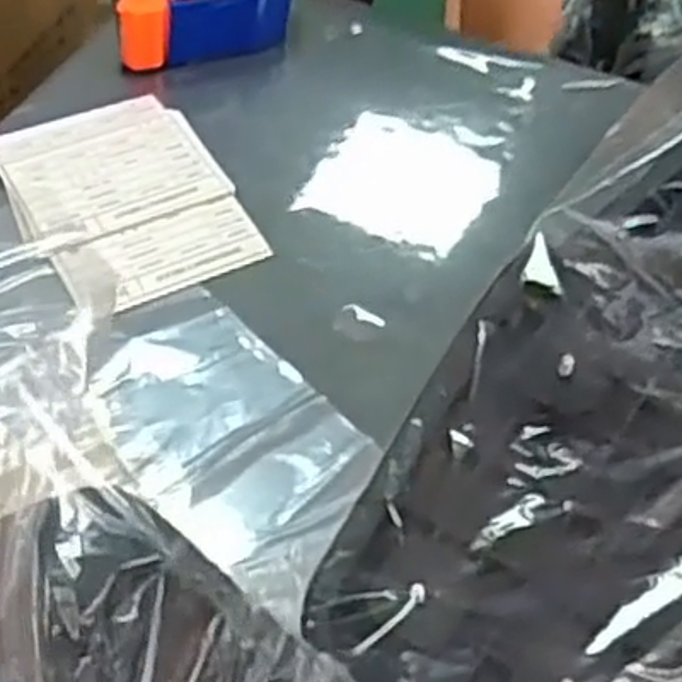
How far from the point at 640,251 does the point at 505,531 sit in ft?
0.618

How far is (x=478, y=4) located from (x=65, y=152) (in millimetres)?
446

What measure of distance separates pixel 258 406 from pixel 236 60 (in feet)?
1.141

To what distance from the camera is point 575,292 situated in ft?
1.941

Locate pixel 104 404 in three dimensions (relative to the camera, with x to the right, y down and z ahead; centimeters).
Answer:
(-14.6, 4.0, 67.3)

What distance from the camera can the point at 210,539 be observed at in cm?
62.2

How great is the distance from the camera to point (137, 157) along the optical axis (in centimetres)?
80.3

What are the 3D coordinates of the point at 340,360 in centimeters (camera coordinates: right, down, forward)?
(-0.1, 1.3, 72.0)

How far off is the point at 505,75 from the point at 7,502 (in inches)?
22.14

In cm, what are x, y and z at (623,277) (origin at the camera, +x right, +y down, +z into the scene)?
(15.0, -3.3, 62.0)

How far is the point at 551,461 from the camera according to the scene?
55.1 centimetres

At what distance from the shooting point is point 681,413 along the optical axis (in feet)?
1.833

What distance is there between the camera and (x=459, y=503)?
566 millimetres

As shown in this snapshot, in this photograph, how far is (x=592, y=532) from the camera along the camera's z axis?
0.545 metres

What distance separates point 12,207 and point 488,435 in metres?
0.388

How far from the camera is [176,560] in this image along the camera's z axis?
1.670 feet

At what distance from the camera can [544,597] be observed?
20.83 inches

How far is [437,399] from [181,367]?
0.646ft
